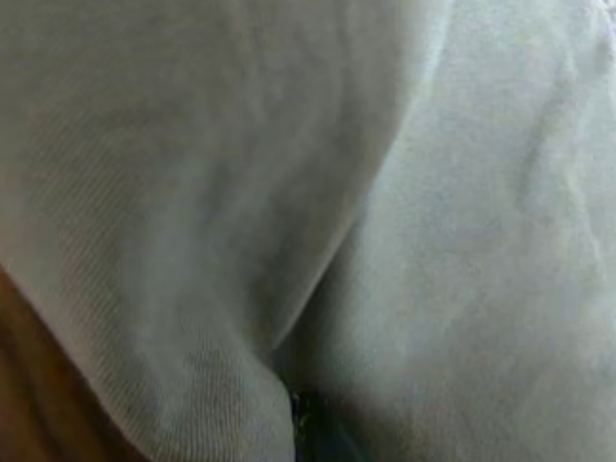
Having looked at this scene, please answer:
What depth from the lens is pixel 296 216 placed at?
0.107 meters

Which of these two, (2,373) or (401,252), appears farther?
(401,252)

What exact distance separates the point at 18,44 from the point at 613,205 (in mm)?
138

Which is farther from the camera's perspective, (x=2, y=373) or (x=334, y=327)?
(x=334, y=327)

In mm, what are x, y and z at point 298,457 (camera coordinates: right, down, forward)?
(-1, 27, 76)

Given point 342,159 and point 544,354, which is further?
point 544,354

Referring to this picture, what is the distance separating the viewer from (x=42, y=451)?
0.087 meters

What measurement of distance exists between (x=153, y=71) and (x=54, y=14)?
0.63 inches

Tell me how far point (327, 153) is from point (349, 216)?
0.012 meters

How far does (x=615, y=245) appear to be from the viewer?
15.5cm

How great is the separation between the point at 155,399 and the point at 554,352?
0.299 ft

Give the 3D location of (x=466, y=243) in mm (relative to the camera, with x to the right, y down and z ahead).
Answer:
(32, 2, 129)

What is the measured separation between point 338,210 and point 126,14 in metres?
0.048

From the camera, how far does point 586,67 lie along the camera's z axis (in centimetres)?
15.3

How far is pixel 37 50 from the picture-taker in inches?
3.25

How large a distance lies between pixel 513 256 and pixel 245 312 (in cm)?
6.5

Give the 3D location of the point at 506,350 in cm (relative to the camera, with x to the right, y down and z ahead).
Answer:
(4.1, 2.4, 13.1)

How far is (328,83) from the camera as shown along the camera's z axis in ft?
0.364

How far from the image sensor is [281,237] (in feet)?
0.348

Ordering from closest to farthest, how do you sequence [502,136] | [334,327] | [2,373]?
[2,373]
[334,327]
[502,136]

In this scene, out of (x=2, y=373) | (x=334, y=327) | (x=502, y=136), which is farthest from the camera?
(x=502, y=136)

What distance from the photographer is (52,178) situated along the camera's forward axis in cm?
8.5

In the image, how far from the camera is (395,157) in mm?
120
